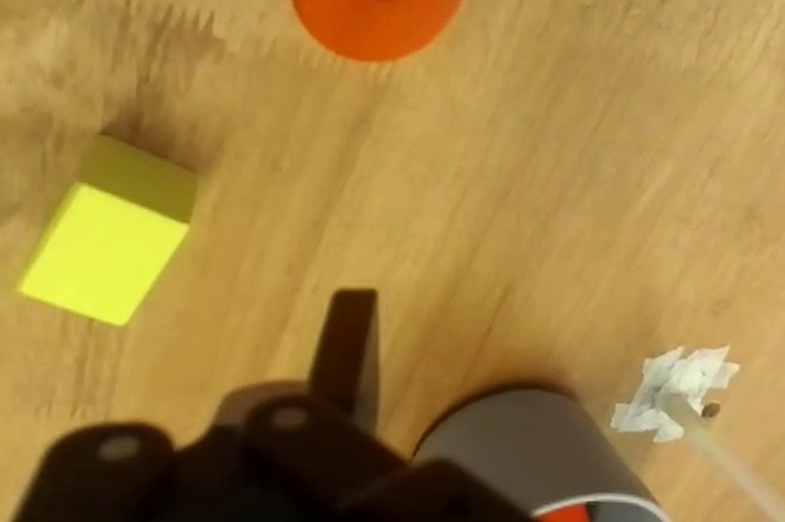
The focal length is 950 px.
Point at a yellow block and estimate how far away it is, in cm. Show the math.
Position in the image: (116, 231)
Endpoints: (74, 310), (155, 158)
Size in pixels = sqrt((155 - 74)^2 + (310 - 158)^2) = 172 px
True size: about 4.2 cm
Depth = focal length * true size / size in pixels = 950 * 4.2 / 172 = 23.2 cm
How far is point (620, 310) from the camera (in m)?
0.331
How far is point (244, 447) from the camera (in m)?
0.111
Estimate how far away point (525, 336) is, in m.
0.324
